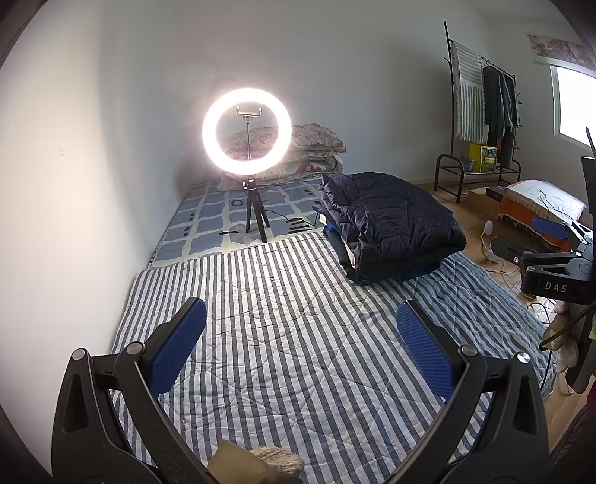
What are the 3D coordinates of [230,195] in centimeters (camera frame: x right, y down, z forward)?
(-36.8, -20.9, 118.2)

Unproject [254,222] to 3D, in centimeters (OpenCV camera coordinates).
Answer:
(-17.0, -4.5, 86.3)

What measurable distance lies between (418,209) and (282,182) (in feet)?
2.979

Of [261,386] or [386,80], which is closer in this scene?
[261,386]

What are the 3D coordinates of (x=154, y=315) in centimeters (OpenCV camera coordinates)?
(-34.3, 19.1, 43.9)

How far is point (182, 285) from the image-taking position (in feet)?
1.759

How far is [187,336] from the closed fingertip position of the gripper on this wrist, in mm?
68

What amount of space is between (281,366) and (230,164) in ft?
1.716

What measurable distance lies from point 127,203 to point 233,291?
49.3cm

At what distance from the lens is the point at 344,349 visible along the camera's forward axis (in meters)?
0.353

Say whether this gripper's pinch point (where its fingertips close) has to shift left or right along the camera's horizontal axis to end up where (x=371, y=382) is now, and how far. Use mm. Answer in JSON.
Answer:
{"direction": "right", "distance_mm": 113}

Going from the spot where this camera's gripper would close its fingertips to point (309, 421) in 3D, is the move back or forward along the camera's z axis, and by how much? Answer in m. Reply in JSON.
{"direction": "forward", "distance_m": 0.114}

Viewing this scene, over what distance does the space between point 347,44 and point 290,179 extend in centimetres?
120.6

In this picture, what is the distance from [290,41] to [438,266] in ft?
5.446

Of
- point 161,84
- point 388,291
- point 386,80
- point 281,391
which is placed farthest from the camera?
point 386,80

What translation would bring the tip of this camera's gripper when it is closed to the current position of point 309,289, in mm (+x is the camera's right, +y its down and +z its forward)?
(23, 89, 376)

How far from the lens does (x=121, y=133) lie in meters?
0.560

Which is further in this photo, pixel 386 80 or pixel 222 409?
pixel 386 80

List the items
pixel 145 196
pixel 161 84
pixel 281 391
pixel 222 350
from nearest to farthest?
1. pixel 281 391
2. pixel 222 350
3. pixel 145 196
4. pixel 161 84

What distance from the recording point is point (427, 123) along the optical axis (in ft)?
5.633

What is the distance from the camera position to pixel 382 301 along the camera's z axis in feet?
1.462

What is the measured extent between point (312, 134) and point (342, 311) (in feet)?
3.273

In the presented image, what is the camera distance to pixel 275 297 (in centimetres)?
49.1

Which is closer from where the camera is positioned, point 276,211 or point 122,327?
point 122,327

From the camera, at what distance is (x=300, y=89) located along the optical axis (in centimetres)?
139.6

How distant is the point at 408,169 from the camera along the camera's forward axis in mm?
1909

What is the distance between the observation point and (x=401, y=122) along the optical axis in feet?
5.483
